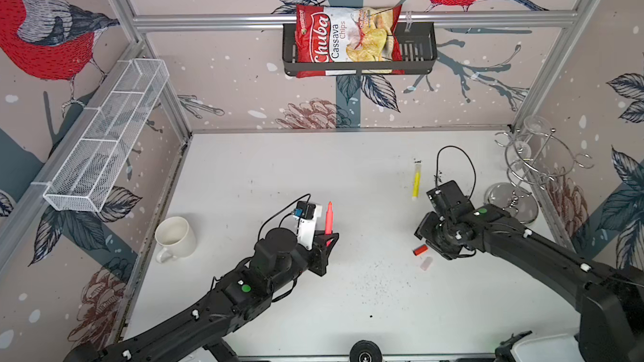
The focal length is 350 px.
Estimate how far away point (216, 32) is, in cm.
99.5
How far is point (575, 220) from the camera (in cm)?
97.6
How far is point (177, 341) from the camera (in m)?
0.484
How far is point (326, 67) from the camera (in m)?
0.913
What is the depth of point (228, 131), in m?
1.256
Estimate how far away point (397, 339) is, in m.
0.799
